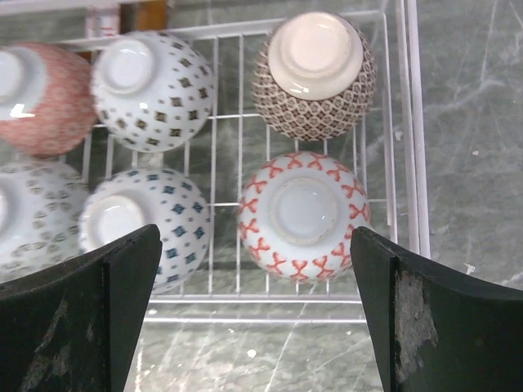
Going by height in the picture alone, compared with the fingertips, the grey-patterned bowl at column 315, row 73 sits higher.
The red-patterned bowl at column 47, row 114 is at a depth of 0.29 meters.
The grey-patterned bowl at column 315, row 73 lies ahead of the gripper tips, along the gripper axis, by 0.14 meters.
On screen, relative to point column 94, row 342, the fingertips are higher.
